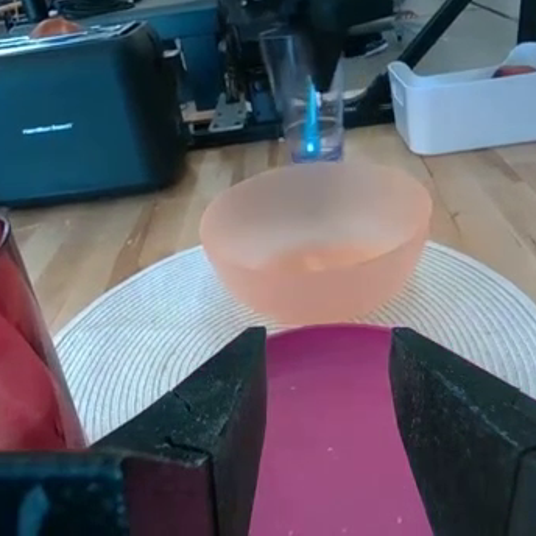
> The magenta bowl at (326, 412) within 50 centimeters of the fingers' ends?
yes
